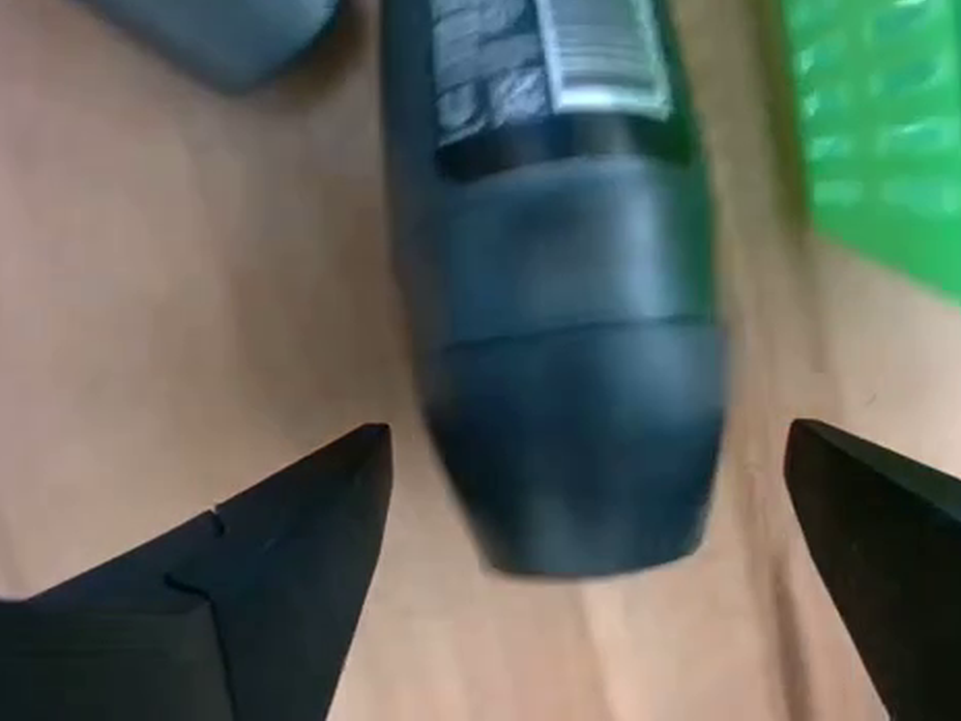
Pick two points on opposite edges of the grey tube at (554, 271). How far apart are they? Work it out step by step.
Real span: about 4.0 cm
Opposite edges: (400, 284), (712, 258)
Span in pixels = sqrt((712 - 400)^2 + (284 - 258)^2) = 313 px
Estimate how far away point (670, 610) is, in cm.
13.4
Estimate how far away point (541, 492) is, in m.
0.082
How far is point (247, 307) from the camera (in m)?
0.110
